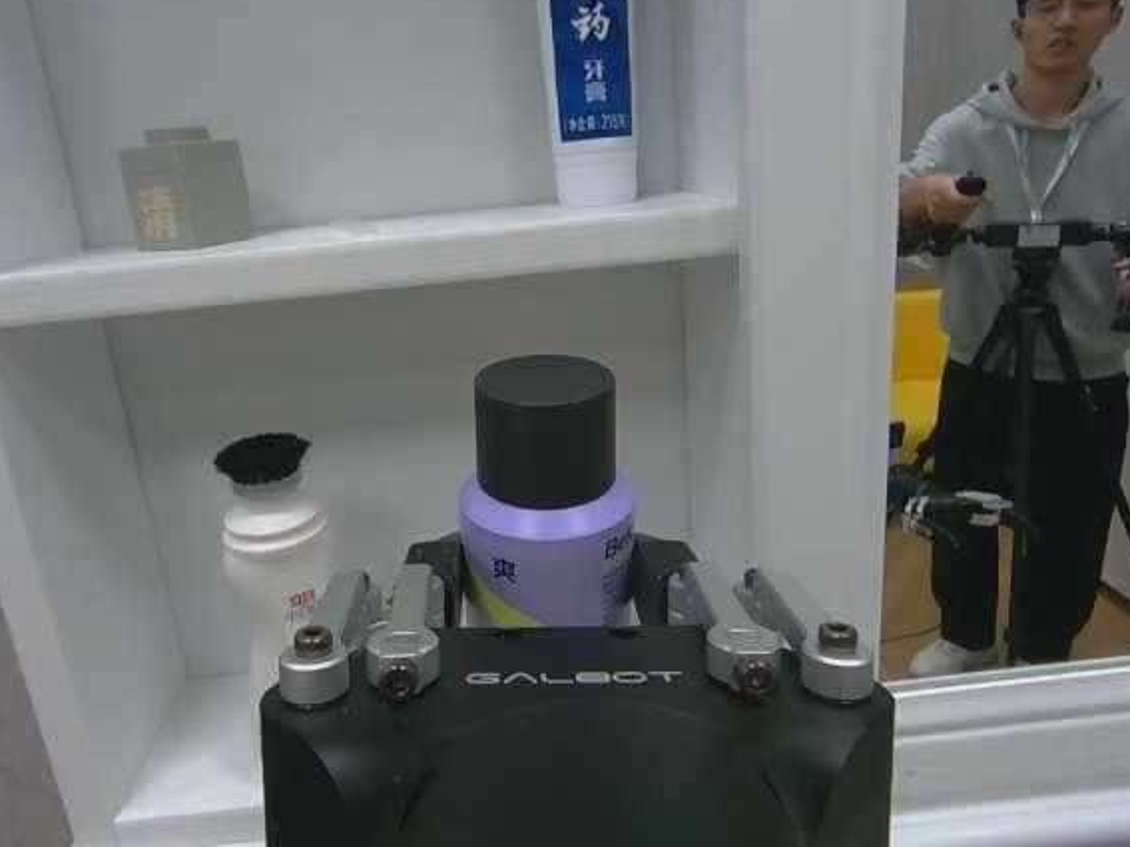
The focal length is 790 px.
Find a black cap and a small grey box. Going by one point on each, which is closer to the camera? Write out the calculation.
Black cap: pixel (545, 433), depth ≈ 17.0 cm
Small grey box: pixel (188, 190), depth ≈ 28.8 cm
Comparison: 17.0 < 28.8
Closer to the camera: black cap
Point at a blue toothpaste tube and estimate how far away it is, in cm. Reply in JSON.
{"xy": [584, 36], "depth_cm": 28.6}
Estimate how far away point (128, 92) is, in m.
0.323
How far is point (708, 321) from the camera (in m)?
0.317
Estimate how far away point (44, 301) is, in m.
0.262
